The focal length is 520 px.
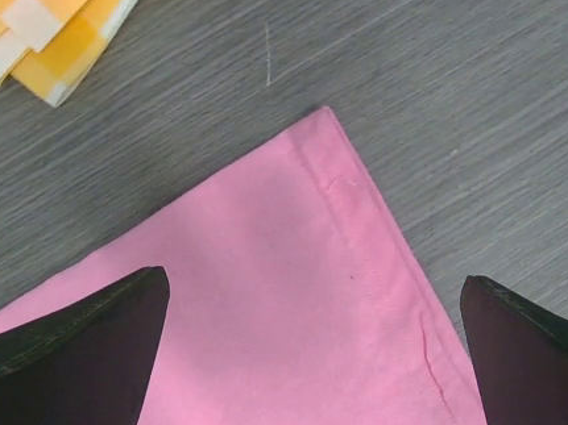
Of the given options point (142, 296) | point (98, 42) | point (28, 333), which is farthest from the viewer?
point (98, 42)

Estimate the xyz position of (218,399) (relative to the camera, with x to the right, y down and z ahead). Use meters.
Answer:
(-0.031, 0.088, 0.241)

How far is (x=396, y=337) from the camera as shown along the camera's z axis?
24.2cm

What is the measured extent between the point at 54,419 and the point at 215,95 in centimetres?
17.0

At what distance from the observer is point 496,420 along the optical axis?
11.7cm

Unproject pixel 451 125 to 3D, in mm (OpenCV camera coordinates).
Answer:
(79, -41, 238)

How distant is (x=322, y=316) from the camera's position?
24.1cm

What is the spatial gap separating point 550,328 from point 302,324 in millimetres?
153

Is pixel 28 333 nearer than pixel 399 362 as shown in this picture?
Yes

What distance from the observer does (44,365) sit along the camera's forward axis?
88mm

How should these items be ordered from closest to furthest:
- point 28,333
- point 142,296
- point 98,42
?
1. point 28,333
2. point 142,296
3. point 98,42

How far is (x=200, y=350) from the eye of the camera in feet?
0.79

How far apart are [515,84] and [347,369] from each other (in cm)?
15.7

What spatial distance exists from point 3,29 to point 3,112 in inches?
1.42

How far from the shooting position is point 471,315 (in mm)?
138

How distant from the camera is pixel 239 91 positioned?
23.7 centimetres

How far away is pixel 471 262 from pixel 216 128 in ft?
0.44

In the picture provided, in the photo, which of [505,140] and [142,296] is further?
[505,140]

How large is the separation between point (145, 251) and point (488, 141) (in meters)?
0.17

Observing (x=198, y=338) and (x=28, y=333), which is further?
(x=198, y=338)

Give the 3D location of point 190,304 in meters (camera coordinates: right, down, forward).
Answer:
(-0.043, 0.043, 0.240)

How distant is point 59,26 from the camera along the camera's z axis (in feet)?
0.72

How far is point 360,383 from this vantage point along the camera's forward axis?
0.24 meters
